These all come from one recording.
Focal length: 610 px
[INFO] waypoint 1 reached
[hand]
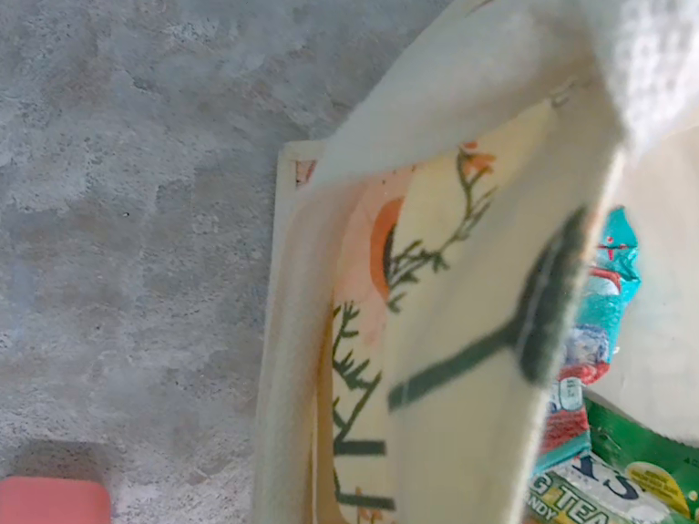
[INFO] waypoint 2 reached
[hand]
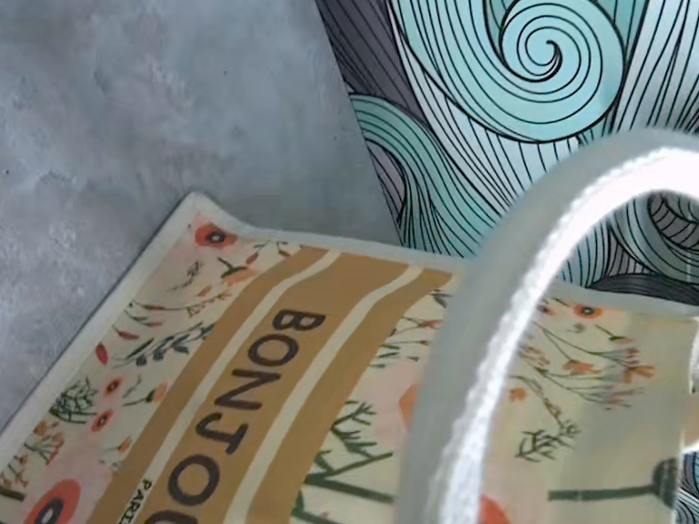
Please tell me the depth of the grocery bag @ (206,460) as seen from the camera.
Somewhere near 0.251 meters.
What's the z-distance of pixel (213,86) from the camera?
I'd say 0.440 meters.
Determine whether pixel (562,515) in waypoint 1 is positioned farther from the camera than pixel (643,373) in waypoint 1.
No.
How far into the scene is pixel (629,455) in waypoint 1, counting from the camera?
About 0.273 meters.
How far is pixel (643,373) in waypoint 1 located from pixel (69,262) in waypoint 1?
About 0.290 meters apart.
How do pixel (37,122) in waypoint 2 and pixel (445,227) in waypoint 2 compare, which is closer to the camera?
Should be pixel (37,122) in waypoint 2.
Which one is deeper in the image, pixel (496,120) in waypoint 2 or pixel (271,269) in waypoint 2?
That would be pixel (496,120) in waypoint 2.
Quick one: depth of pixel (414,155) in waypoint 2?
That's 0.655 meters.
